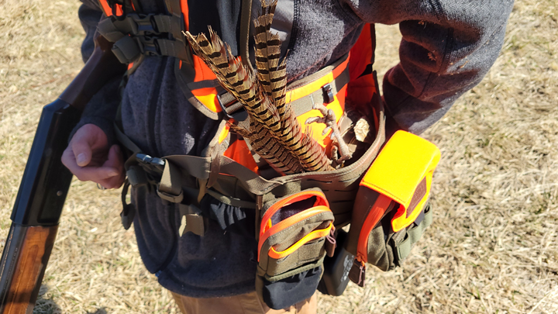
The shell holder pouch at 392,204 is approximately 12.3 cm in width.
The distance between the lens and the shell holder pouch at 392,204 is 78.1 cm.
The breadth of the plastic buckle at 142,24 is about 3.0 cm.
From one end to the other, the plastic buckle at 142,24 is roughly 5.1 cm.
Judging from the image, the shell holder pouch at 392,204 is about 25.1 cm long.
